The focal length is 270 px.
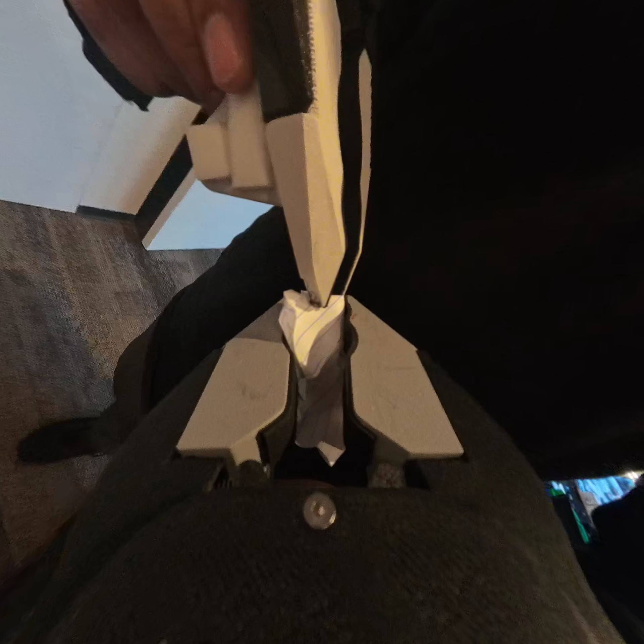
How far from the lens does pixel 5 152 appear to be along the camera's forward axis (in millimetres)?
793

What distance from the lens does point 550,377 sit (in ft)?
0.482

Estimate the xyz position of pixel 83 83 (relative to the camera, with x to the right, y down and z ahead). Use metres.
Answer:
(-0.639, -0.640, 0.725)

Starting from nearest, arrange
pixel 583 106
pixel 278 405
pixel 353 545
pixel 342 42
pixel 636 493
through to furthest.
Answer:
pixel 353 545, pixel 278 405, pixel 342 42, pixel 583 106, pixel 636 493

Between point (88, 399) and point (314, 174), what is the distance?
1120 millimetres

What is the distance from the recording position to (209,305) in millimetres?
219

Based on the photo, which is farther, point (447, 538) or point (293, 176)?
point (293, 176)

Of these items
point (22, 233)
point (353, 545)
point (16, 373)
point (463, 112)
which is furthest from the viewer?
point (22, 233)

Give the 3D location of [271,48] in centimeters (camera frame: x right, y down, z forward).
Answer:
(-1.3, -7.0, 6.9)

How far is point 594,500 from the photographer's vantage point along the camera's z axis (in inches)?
90.52

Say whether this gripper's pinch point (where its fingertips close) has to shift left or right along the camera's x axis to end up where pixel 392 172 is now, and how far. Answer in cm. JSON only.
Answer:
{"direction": "right", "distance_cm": 5.2}

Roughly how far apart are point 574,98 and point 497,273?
99 mm

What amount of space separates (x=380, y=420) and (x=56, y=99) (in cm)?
117.2

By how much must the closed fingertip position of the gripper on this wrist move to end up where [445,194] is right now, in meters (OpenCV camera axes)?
(0.084, -0.072, 0.031)

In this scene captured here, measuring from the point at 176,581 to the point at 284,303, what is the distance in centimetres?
8.1

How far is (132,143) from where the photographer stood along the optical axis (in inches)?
36.41

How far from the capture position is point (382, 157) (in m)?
0.201

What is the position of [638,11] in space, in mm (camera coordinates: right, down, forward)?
(149, -146, 127)

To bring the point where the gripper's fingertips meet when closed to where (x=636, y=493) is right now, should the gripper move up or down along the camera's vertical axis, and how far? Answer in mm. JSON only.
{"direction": "down", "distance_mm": 145}

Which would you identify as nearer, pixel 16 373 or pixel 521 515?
pixel 521 515

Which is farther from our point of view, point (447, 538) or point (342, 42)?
point (342, 42)

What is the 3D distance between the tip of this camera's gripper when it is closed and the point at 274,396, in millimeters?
84

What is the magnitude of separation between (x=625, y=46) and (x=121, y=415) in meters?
0.468

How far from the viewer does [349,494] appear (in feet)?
0.171

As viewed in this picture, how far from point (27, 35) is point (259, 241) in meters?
0.928

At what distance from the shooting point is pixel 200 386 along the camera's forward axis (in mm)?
80

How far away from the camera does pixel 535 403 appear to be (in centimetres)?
14.9
